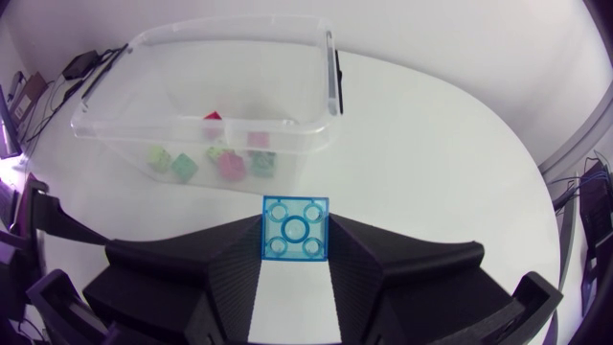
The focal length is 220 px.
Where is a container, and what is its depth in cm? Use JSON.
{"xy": [332, 79], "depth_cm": 16.8}
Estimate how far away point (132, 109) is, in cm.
24.0
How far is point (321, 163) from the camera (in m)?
0.32
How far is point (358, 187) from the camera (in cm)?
30.4
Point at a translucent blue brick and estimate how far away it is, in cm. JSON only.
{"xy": [295, 228], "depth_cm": 9.7}
